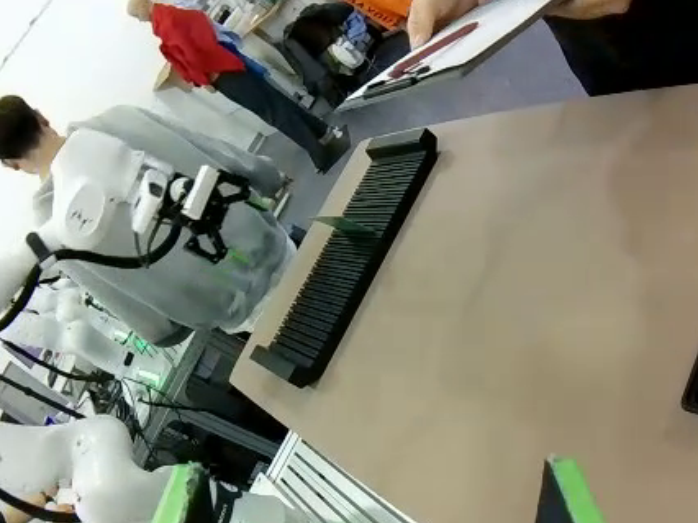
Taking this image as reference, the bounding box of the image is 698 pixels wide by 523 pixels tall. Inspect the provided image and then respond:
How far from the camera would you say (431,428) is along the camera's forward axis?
26.56 inches

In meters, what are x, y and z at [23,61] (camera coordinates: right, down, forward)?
(-2.715, -1.721, 4.242)

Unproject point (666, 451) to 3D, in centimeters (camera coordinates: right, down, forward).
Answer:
(27.1, 15.8, 43.4)

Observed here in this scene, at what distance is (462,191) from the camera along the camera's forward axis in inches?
34.82

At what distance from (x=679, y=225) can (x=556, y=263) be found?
0.513 ft

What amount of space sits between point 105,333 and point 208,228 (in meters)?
1.285

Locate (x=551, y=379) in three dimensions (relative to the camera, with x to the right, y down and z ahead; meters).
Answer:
(0.209, 0.120, 0.576)

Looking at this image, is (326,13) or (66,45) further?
(66,45)

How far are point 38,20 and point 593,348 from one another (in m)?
5.136

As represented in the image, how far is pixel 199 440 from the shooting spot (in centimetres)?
237.1

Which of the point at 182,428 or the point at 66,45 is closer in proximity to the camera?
the point at 182,428

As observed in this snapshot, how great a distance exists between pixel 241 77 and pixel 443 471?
3330mm

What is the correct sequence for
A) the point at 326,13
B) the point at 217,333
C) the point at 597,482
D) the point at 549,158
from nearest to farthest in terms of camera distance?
the point at 597,482, the point at 549,158, the point at 217,333, the point at 326,13

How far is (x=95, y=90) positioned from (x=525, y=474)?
16.336 feet

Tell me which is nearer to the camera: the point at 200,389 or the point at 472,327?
the point at 472,327

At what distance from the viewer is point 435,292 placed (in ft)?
2.654

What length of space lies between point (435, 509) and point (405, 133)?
669 mm

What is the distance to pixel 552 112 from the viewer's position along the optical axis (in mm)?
812

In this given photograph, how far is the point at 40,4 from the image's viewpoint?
13.839ft

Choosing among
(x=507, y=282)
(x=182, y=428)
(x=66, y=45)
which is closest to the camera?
(x=507, y=282)

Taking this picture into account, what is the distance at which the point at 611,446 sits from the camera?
47.8 centimetres

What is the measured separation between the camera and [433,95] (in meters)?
3.181

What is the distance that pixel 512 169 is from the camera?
81.8 centimetres
